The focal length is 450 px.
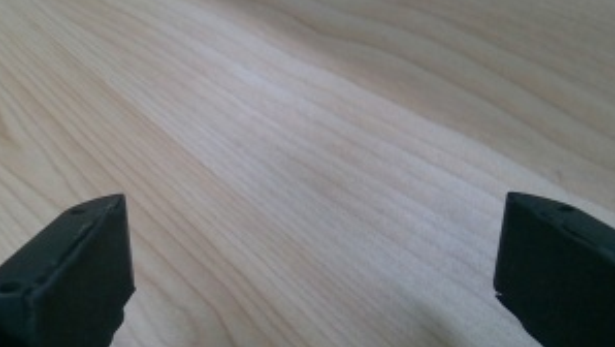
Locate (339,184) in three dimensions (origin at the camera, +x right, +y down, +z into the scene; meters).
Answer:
(0.010, 0.004, 0.141)

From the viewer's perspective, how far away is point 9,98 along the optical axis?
164 mm

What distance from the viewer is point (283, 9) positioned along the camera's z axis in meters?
0.18

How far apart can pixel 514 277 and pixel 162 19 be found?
0.525 feet

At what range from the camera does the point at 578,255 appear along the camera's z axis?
7.5 cm

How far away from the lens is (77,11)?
187 millimetres

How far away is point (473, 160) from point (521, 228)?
59 mm

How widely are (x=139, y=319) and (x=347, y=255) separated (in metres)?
0.06

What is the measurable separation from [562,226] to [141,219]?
0.11m

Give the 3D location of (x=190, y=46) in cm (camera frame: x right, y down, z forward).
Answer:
(-4.6, -5.0, 17.4)

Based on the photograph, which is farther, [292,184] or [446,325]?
[292,184]

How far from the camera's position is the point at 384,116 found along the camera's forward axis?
0.506ft

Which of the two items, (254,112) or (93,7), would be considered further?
(93,7)

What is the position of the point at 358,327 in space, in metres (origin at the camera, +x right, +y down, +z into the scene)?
(0.013, 0.041, 0.120)

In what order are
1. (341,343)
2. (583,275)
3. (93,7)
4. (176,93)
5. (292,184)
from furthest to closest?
(93,7), (176,93), (292,184), (341,343), (583,275)

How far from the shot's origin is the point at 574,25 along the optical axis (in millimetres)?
172

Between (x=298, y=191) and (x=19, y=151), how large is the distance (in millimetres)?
100

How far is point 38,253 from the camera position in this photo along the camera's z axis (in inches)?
2.59

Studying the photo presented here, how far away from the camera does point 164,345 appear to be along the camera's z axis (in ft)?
0.39

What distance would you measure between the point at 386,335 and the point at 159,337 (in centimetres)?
6.1

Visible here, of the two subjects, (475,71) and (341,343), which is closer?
(341,343)

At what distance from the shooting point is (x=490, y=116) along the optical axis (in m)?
0.15

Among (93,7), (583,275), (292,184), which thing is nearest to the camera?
(583,275)
